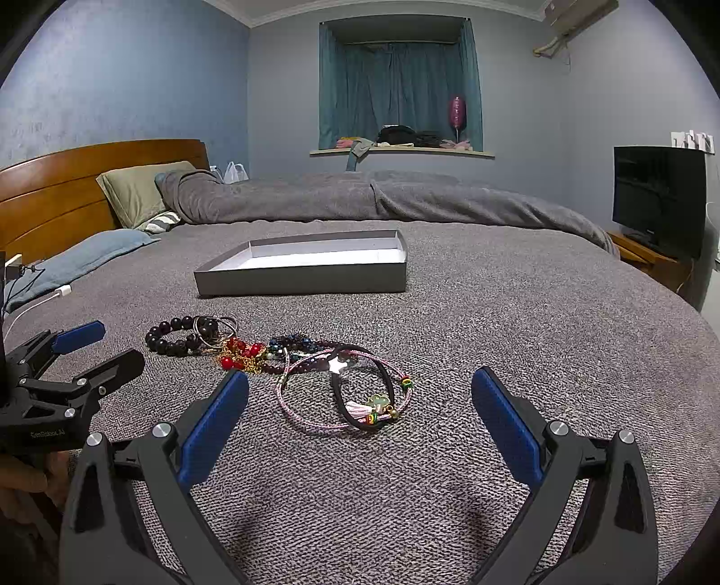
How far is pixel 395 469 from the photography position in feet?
0.42

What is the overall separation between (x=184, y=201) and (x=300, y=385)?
4.191ft

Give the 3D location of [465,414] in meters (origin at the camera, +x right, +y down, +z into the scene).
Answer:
(0.068, 0.074, 0.152)

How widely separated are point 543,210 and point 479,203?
210mm

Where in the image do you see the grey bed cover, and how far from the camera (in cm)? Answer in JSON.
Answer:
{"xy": [540, 342], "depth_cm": 19.7}

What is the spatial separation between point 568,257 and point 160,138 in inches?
84.87

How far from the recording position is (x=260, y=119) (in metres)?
2.16

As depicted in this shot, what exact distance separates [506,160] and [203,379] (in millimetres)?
2563

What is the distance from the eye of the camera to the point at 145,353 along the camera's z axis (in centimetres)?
21.2

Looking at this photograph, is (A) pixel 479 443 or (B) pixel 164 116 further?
(B) pixel 164 116

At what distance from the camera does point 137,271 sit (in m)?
0.51

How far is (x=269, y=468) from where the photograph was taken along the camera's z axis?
0.13 m

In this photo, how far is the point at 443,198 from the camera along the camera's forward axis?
2.515ft

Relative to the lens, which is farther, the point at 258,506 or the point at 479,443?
the point at 479,443

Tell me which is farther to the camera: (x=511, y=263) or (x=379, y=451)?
(x=511, y=263)

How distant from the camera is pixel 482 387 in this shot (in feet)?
0.32

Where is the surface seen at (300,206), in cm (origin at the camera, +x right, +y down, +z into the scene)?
(-19.0, -30.0, 89.3)

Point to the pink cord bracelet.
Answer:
(306,405)

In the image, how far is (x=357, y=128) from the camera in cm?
246.2
